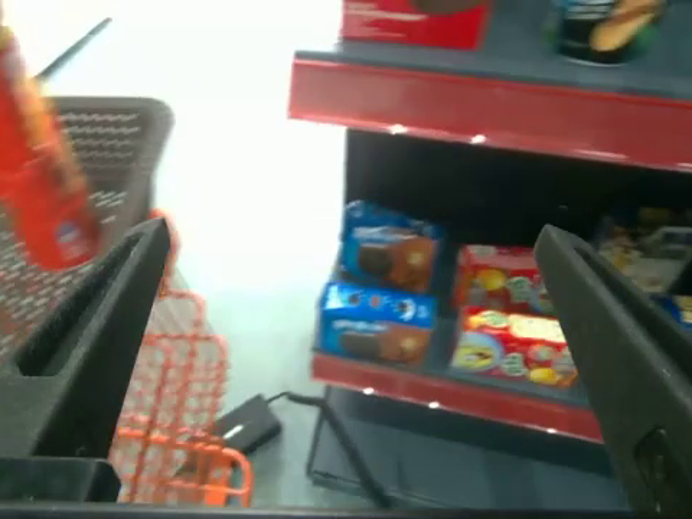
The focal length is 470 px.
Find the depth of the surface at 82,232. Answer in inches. 13.1 inches
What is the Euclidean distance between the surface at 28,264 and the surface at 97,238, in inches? 2.4 inches
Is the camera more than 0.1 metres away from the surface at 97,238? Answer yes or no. yes
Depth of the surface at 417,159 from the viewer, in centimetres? 66.5 centimetres
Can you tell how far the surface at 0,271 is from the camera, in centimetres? 34.5 centimetres
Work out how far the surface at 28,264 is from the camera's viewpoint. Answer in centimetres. 35.1 centimetres
